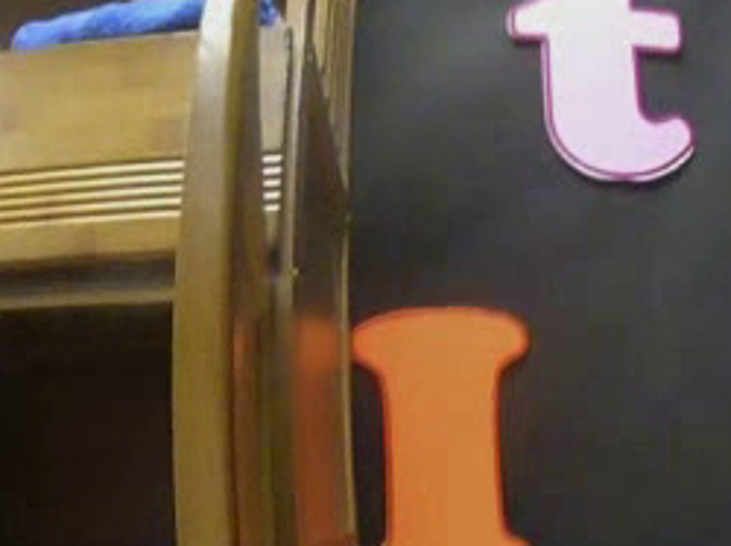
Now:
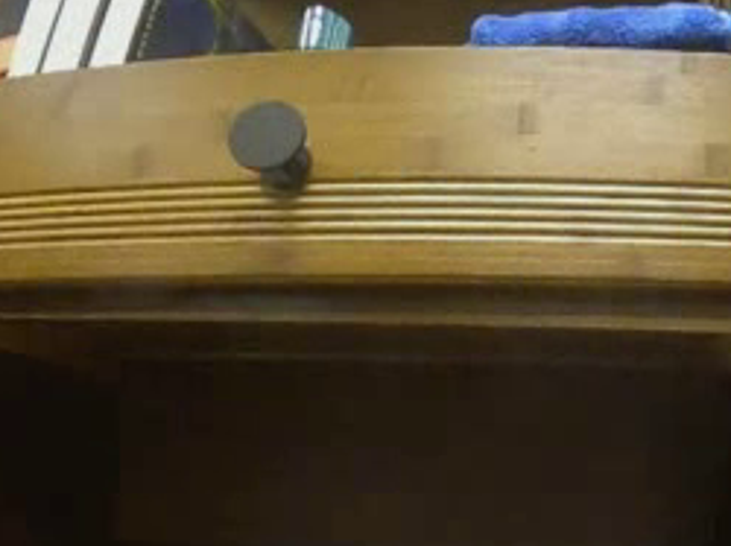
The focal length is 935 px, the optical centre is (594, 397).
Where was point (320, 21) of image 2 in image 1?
out of view
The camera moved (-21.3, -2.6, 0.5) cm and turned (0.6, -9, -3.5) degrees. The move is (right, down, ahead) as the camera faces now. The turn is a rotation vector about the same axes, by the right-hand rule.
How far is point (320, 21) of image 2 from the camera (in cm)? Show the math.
In image 1: out of view, so can't triangulate
Estimated depth ≈ 79.0 cm
